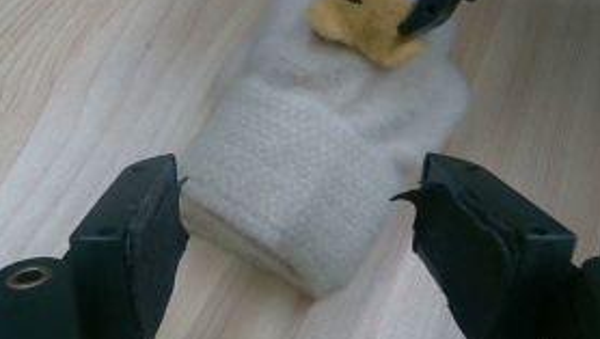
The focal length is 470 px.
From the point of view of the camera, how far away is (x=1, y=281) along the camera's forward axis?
6.7 centimetres

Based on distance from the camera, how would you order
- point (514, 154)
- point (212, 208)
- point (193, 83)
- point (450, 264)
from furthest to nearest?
point (514, 154), point (193, 83), point (212, 208), point (450, 264)

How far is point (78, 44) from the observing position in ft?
0.715

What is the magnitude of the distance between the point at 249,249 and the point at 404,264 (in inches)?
2.70

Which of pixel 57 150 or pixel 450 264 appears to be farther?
pixel 57 150

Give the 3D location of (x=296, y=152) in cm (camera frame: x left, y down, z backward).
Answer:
(0.1, -0.6, -16.2)

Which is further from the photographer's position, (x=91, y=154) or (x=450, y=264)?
(x=91, y=154)

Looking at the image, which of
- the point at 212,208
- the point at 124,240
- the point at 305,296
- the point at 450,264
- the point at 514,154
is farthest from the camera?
the point at 514,154

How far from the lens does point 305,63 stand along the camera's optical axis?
0.553 ft

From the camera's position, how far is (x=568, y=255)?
2.95 inches

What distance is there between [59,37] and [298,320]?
0.561 ft

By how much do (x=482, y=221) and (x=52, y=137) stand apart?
174mm

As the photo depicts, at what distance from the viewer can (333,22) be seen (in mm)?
159

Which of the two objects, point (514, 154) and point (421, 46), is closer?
point (421, 46)

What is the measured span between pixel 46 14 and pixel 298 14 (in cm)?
13.3

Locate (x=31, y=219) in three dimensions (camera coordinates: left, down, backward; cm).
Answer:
(10.3, 1.9, -17.0)

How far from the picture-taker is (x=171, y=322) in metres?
0.163

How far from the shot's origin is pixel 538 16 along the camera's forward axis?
306 mm

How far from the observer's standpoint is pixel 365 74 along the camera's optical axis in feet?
0.562

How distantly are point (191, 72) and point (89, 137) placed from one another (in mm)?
58

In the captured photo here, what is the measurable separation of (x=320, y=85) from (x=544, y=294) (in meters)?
0.110

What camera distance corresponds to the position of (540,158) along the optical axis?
0.797 feet

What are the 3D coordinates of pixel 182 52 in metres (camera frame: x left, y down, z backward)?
(0.058, -0.057, -0.229)
